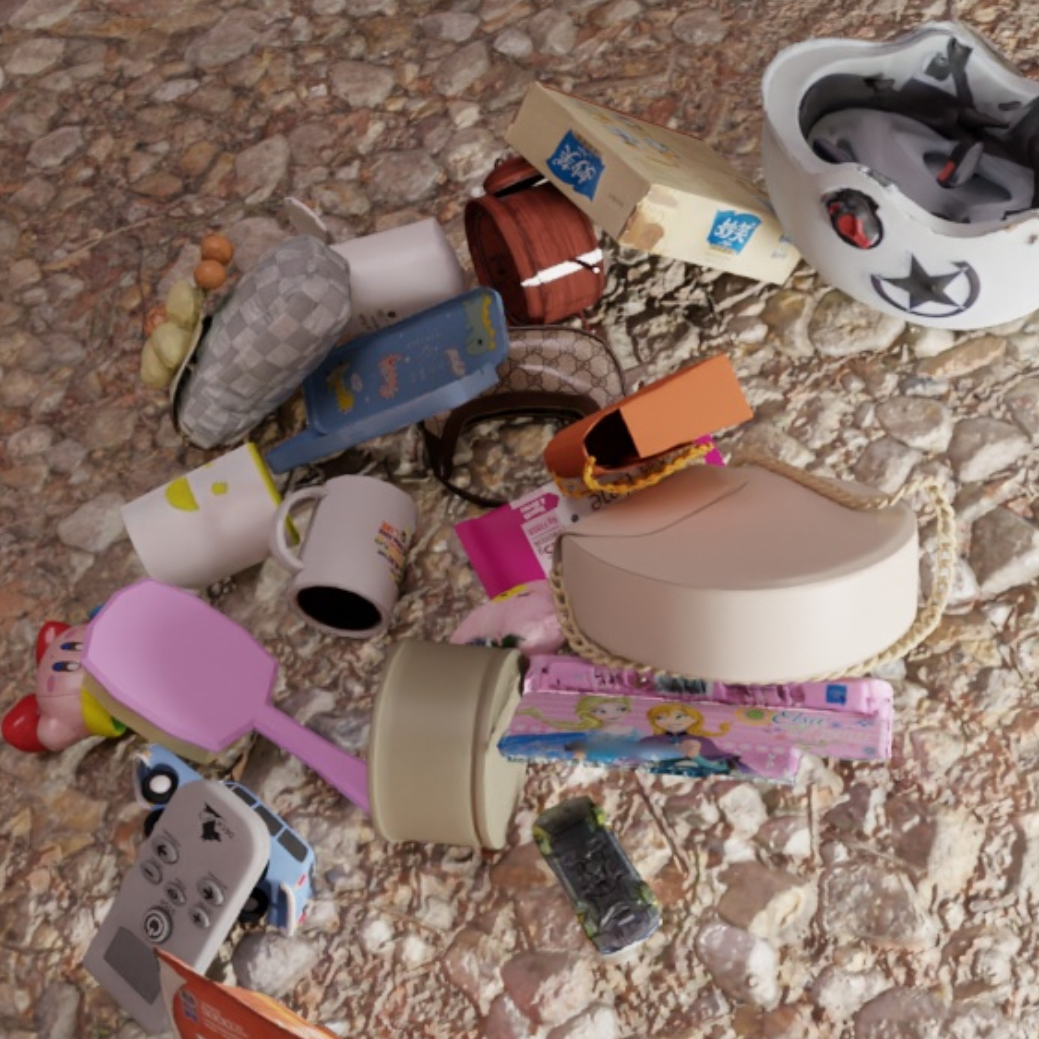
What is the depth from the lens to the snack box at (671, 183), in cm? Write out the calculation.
Edges: (507, 140), (789, 239)
Physical span parallel to the image plane ≈ 22.9 cm
Span in the image = √((789 - 507)² + (239 - 140)²) = 299 px
Focal length ≈ 1690 px
Depth = focal length × physical span / span in the image = 1690 × 22.9 / 299 = 129.4 cm
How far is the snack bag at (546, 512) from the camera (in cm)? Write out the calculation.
Edges: (470, 565), (718, 450)
Physical span parallel to the image plane ≈ 19.5 cm
Span in the image = √((718 - 470)² + (565 - 450)²) = 273 px
Depth = focal length × physical span / span in the image = 1690 × 19.5 / 273 = 120.7 cm
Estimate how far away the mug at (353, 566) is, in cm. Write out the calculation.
Edges: (343, 475), (343, 637)
Physical span parallel to the image plane ≈ 11.4 cm
Span in the image = 637 - 475 = 162 px
Depth = focal length × physical span / span in the image = 1690 × 11.4 / 162 = 118.9 cm
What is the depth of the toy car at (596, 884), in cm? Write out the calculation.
Edges: (561, 803), (638, 944)
Physical span parallel to the image plane ≈ 9.9 cm
Span in the image = √((638 - 561)² + (944 - 803)²) = 161 px
Depth = focal length × physical span / span in the image = 1690 × 9.9 / 161 = 103.9 cm
